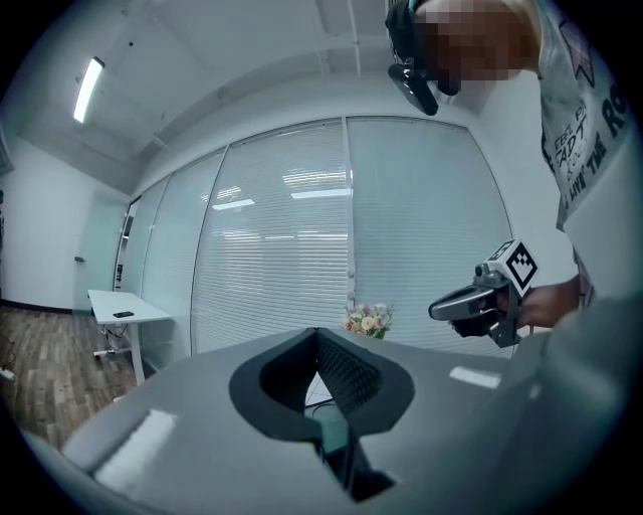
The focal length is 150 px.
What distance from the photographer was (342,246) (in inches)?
30.55

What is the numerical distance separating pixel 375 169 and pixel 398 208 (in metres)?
0.299

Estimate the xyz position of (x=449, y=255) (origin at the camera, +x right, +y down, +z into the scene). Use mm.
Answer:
(701, 8, 658)

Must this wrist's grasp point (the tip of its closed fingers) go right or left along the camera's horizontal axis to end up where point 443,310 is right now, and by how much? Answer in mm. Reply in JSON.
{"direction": "right", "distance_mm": 177}

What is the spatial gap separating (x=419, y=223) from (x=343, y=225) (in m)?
0.421

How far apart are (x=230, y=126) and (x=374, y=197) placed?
186.4 centimetres

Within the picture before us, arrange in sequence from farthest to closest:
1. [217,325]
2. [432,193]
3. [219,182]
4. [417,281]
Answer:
[219,182]
[217,325]
[432,193]
[417,281]

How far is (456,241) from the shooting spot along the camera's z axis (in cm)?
66.2

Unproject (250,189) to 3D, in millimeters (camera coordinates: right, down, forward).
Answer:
(-485, -472, 1004)

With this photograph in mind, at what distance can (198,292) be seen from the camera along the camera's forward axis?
92.7cm

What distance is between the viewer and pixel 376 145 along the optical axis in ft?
2.887

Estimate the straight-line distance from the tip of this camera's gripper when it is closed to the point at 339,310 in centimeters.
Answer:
65.1

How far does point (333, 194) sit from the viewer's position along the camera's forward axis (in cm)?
85.1

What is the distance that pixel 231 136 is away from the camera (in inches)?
49.06

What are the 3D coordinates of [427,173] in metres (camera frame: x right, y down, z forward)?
(0.694, -0.512, 0.769)

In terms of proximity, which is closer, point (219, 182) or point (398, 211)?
point (398, 211)

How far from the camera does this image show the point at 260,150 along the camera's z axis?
1093 millimetres

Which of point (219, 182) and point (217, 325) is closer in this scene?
point (217, 325)

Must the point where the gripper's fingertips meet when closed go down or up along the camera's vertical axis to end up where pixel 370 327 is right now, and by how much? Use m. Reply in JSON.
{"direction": "down", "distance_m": 0.166}

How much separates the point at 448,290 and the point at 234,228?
4.367 ft

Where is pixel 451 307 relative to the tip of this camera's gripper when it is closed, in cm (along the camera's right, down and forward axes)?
(18.3, 2.2, 5.9)

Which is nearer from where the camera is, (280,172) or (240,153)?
(280,172)

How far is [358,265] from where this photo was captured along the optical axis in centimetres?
74.6

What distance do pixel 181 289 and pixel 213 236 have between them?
1.746ft

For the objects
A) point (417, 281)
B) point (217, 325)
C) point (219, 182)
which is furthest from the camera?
point (219, 182)

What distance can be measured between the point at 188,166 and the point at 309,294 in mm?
2085

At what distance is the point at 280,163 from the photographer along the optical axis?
1.000m
